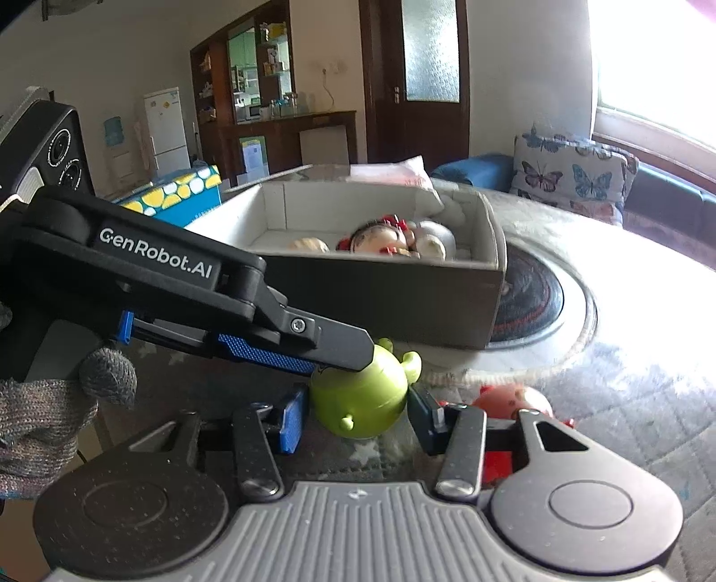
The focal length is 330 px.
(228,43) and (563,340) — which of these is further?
(228,43)

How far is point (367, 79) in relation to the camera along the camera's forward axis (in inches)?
82.10

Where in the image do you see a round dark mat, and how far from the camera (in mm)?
[536, 294], 304 mm

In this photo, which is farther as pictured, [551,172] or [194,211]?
[551,172]

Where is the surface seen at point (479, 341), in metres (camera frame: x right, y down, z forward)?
(0.093, 0.023, 0.241)

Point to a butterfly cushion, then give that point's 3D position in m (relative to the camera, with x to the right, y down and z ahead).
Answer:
(573,178), at (1.018, -0.622, 1.241)

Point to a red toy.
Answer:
[515, 400]

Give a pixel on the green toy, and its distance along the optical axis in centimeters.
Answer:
[362,395], 12.7 centimeters

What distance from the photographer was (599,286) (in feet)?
1.009

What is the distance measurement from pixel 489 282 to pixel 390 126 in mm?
2641

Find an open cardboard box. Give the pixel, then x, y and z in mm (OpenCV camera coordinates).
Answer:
[402,304], at (32, -5, 236)

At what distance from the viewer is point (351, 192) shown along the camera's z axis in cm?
38.7

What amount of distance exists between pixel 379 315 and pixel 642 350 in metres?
0.248

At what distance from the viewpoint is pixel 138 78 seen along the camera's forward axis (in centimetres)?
287.1

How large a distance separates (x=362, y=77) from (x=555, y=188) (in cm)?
169.3

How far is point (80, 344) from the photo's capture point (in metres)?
0.090

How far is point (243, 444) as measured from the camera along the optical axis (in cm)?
7.2

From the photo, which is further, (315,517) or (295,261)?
(295,261)

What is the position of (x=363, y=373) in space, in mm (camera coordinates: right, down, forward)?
(3, 24, 129)

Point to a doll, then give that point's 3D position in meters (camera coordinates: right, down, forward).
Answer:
(381, 239), at (0.021, -0.062, 0.284)

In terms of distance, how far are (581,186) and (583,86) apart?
69.6cm

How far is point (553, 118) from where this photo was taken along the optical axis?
143.0cm

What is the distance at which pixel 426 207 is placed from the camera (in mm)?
362
